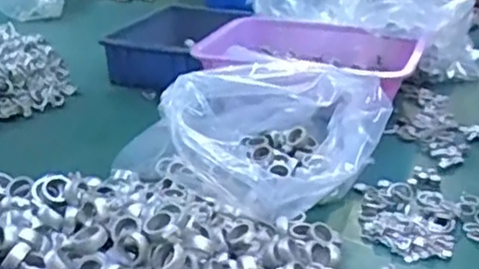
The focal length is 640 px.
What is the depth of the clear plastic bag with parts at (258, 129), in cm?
64.3
